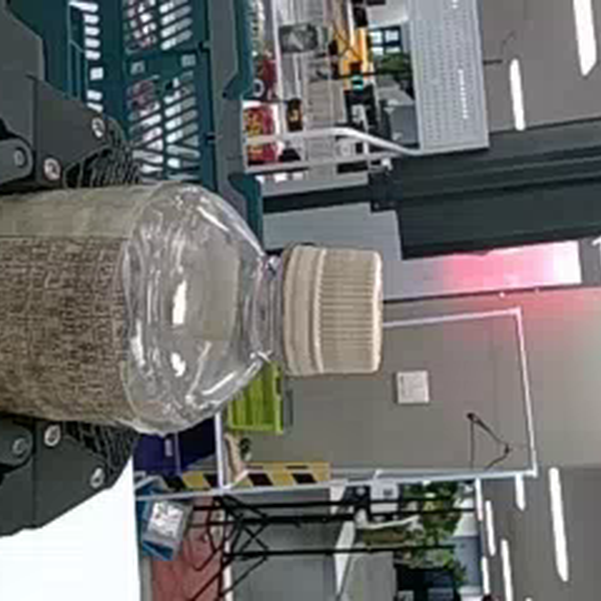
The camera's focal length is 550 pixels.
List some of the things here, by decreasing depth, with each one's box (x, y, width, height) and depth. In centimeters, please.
1. ceiling light: [508, 60, 18, 70]; 607.0 cm
2. ceiling light: [573, 0, 25, 75]; 411.8 cm
3. white pegboard panel: [408, 0, 80, 153]; 154.7 cm

